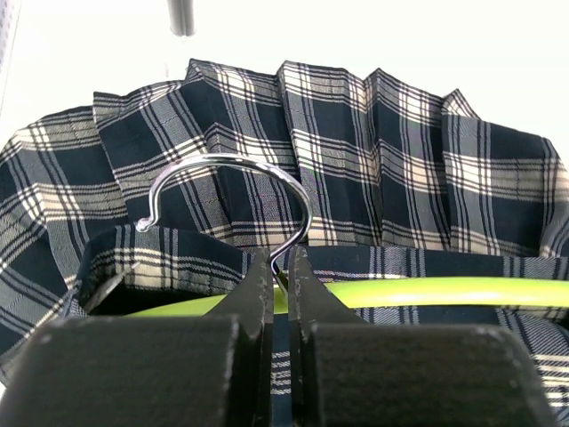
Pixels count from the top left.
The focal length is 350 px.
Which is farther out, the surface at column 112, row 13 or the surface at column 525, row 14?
the surface at column 525, row 14
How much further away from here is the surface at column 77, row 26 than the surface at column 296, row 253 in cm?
20.6 cm
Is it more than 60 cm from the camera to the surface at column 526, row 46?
nope
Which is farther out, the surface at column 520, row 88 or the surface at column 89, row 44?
the surface at column 520, row 88
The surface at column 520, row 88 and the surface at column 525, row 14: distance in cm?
10.6 cm
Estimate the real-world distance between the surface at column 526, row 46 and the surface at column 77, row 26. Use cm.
50.2 cm
